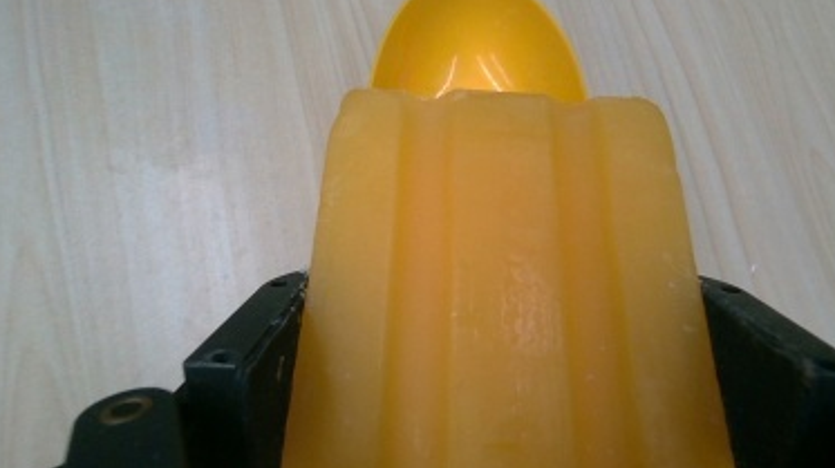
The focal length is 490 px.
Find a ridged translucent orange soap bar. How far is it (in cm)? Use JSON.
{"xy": [504, 406], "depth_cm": 7.4}
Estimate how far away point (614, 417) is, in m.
0.07
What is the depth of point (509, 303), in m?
0.08
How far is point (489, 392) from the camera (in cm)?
7.5
